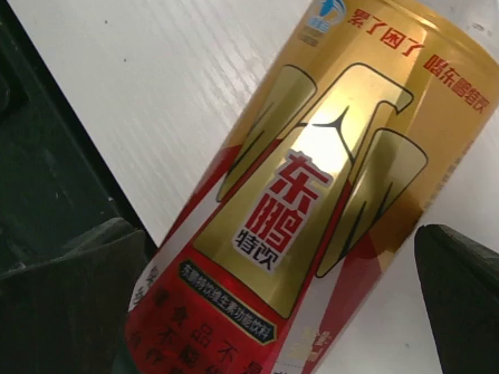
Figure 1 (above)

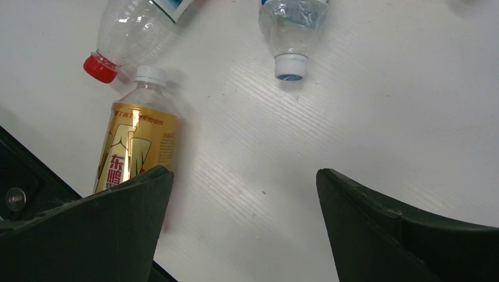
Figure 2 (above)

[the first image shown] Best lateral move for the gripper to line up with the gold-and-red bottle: right.
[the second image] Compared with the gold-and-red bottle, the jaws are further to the right in the image.
